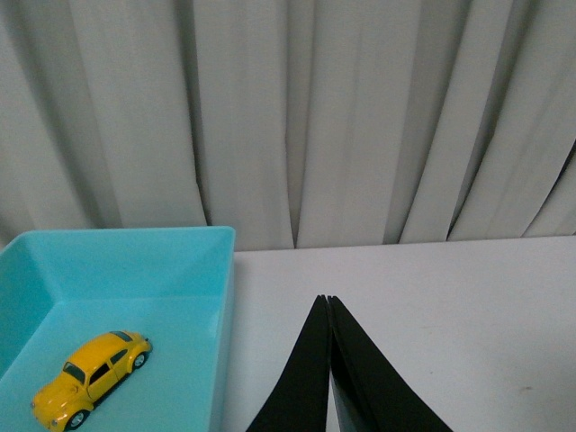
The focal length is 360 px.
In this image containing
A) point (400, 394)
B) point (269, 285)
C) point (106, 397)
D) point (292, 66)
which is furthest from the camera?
point (269, 285)

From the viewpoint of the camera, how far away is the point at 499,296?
471mm

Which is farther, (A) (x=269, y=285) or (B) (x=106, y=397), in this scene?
(A) (x=269, y=285)

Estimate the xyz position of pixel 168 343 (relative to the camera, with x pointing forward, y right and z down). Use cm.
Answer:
(39.8, -13.2, 13.6)

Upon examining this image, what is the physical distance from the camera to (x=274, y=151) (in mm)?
447

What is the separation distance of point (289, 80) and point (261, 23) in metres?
0.07

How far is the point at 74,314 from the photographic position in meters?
0.43

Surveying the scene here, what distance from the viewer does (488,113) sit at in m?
0.47

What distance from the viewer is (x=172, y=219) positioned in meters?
0.50

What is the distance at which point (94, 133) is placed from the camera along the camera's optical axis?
44.6 cm

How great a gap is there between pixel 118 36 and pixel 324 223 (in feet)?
1.11

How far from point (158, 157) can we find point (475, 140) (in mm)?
422

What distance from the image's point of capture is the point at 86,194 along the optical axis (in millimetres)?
490

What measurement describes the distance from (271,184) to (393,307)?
0.22 meters

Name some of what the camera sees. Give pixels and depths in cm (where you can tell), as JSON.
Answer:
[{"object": "yellow toy car", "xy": [91, 378], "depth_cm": 31.6}, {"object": "turquoise box", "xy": [220, 297]}]

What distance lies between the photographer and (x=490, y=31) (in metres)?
0.39

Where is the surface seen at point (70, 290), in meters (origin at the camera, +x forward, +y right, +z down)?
(0.446, -0.272, 0.086)

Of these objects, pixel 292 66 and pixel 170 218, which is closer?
pixel 292 66
